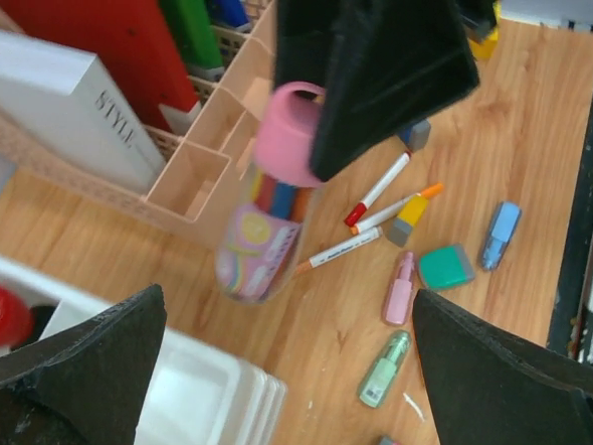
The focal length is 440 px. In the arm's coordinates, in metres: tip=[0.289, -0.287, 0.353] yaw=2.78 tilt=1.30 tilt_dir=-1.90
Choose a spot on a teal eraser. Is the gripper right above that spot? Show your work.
Teal eraser: pixel (445, 269)
Where the gripper would land: (328, 388)
Offset right in the picture ~ 0.131 m
Offset up in the picture ~ 0.120 m
Picture right, in the arm's axes = (cos(yaw), sin(yaw)) = (cos(2.78), sin(2.78)) = (-0.935, 0.354)
Picture up, in the arm's axes = (-sin(yaw), cos(yaw)) = (-0.354, -0.935)
Move = offset right * picture right + offset up * picture up = 0.131 * (-0.935, 0.354) + 0.120 * (-0.354, -0.935) = (-0.165, -0.066) m
Target = tip + move = (0.289, -0.287) + (-0.165, -0.066) = (0.124, -0.353) m
Length of the move = sqrt((-0.165)**2 + (-0.066)**2) = 0.178 m
Lined up (within 0.02 m)? 0.178 >= 0.02, so no
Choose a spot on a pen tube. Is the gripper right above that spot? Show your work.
Pen tube: pixel (351, 244)
Where the gripper would land: (328, 388)
Offset right in the picture ~ 0.031 m
Offset up in the picture ~ 0.157 m
Picture right, in the arm's axes = (cos(yaw), sin(yaw)) = (cos(2.78), sin(2.78)) = (-0.935, 0.354)
Picture up, in the arm's axes = (-sin(yaw), cos(yaw)) = (-0.354, -0.935)
Move = offset right * picture right + offset up * picture up = 0.031 * (-0.935, 0.354) + 0.157 * (-0.354, -0.935) = (-0.085, -0.136) m
Target = tip + move = (0.289, -0.287) + (-0.085, -0.136) = (0.204, -0.423) m
Length of the move = sqrt((-0.085)**2 + (-0.136)**2) = 0.160 m
Lined up (within 0.02 m)? 0.160 >= 0.02, so no
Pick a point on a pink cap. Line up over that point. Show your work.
Pink cap: pixel (291, 115)
Where the gripper would land: (328, 388)
Offset right in the picture ~ -0.001 m
Offset up in the picture ~ 0.090 m
Picture right, in the arm's axes = (cos(yaw), sin(yaw)) = (cos(2.78), sin(2.78)) = (-0.935, 0.354)
Picture up, in the arm's axes = (-sin(yaw), cos(yaw)) = (-0.354, -0.935)
Move = offset right * picture right + offset up * picture up = -0.001 * (-0.935, 0.354) + 0.090 * (-0.354, -0.935) = (-0.031, -0.085) m
Target = tip + move = (0.289, -0.287) + (-0.031, -0.085) = (0.258, -0.372) m
Length of the move = sqrt((-0.031)**2 + (-0.085)**2) = 0.090 m
Lined up before moving (within 0.02 m)? 0.090 >= 0.02, so no
